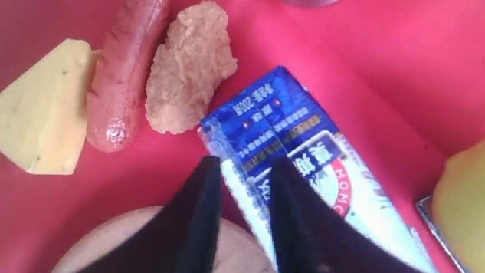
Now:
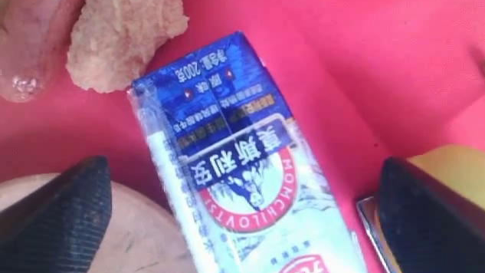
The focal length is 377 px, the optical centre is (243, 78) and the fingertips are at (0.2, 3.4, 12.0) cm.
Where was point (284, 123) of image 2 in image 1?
[332, 138]
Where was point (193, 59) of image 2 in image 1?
[246, 95]
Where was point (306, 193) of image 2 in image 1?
[360, 197]
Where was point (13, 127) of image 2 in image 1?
[109, 173]
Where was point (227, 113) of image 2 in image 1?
[281, 136]
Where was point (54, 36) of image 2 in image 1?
[133, 93]
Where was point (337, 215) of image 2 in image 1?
[393, 213]
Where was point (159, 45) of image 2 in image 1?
[216, 87]
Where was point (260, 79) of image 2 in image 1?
[305, 103]
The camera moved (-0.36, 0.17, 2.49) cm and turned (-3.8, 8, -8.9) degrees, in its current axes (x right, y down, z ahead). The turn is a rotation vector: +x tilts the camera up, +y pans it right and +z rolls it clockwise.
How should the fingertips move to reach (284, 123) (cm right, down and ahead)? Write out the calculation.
In image 1: (332, 138)
Lens distortion: small
With the camera's turn undone = (332, 138) rotated by (3.8, -8, 8.9) degrees = (269, 120)
Disparity in x = 269 - 284 = -15 px
Pixels from centre = 269 - 243 = 26 px
Depth = (focal length * move right - pixels from centre * move ahead) / disparity = (377 * (-0.36) - 26 * 2.49) / (-15) = (-135.72 - 64.74) / (-15) = -200.46 / (-15) = 13.4 cm
Right of the camera = (x - centre x) * depth / focal length = (284 - 243) * 13.4 / 377 = 1.5 cm
Down from the camera = (y - centre y) * depth / focal length = (123 - 78) * 13.4 / 377 = 1.6 cm
Offset = (right, down, depth) - fingertips = (1.5, 1.6, 13.4) - (0.2, 3.4, 12.0) = (1.3, -1.8, 1.4) cm
Between the fingers? no
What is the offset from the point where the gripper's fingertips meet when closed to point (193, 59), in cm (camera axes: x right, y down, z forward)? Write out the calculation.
In image 1: (246, 95)
Lens distortion: small
With the camera's turn undone = (246, 95) rotated by (3.8, -8, 8.9) degrees = (193, 66)
Disparity in y = 66 - 59 = 7 px, too small to triangulate
Depth ≈ 13.2 cm
Right of the camera = (x - centre x) * depth / focal length = (193 - 243) * 13.2 / 377 = -1.8 cm
Down from the camera = (y - centre y) * depth / focal length = (59 - 78) * 13.2 / 377 = -0.7 cm
Offset = (right, down, depth) - fingertips = (-1.8, -0.7, 13.2) - (0.2, 3.4, 12.0) = (-2.0, -4.1, 1.2) cm
Between the fingers? no
